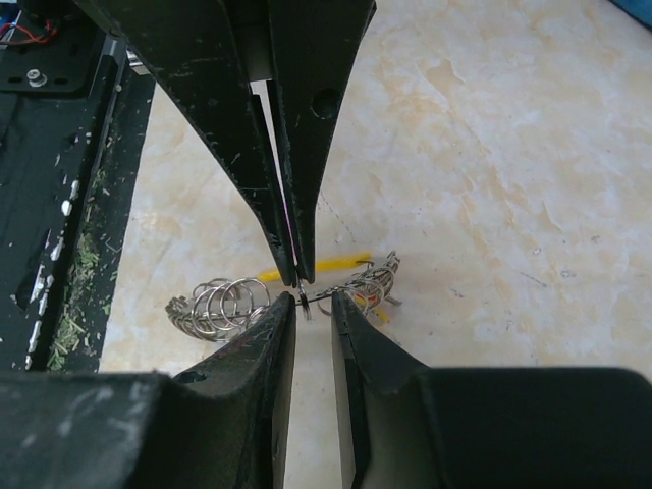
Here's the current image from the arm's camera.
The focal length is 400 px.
1. Work out how far the yellow tag seen at (x=341, y=265) is from the camera's viewpoint. No need to be exact. Spell it out.
twenty-seven centimetres
2. The spot at (x=417, y=351): more than 40 centimetres from the lens or not? True or false?
false
3. Compute the depth of the spot at (x=410, y=150) in camera coordinates. No need to be exact. Spell it out.
thirty-one centimetres
4. Guess how far the spot at (x=420, y=239) is from the lens. No need to be exact. Spell it out.
twenty-eight centimetres
